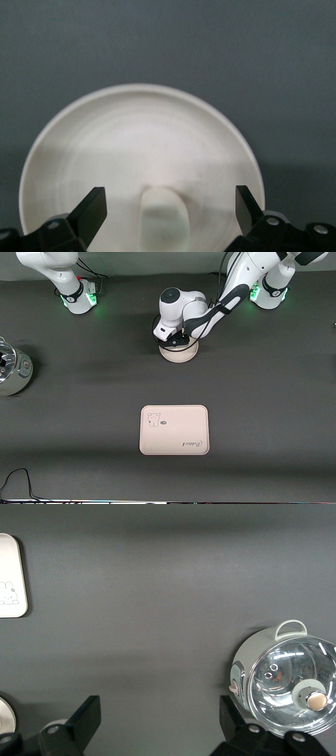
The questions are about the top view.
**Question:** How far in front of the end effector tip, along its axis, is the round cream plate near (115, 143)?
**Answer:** Something like 3.6 cm.

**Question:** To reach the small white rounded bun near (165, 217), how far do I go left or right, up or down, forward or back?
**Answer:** Approximately 0.8 cm left, 3.2 cm down and 3.2 cm forward.

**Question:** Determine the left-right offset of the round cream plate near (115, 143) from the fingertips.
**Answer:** It's 5.2 cm left.

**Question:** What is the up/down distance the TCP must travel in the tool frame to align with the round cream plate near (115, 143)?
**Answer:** Jog 3.6 cm up.

